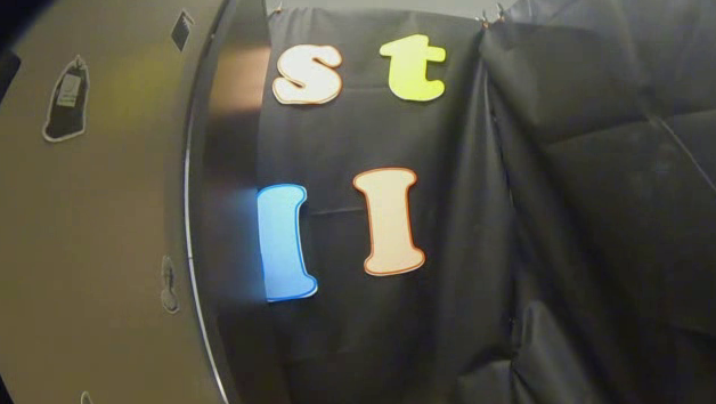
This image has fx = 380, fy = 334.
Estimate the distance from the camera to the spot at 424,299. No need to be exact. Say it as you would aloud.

Eight hundred forty-four millimetres

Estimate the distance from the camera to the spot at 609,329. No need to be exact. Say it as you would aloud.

Five hundred four millimetres

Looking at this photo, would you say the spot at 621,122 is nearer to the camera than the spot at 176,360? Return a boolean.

False

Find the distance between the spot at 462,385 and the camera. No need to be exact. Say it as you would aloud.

Eight hundred two millimetres

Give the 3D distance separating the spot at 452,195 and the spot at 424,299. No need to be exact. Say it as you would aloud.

Three hundred two millimetres

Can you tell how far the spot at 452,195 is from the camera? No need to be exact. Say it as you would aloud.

Eight hundred eighty-five millimetres

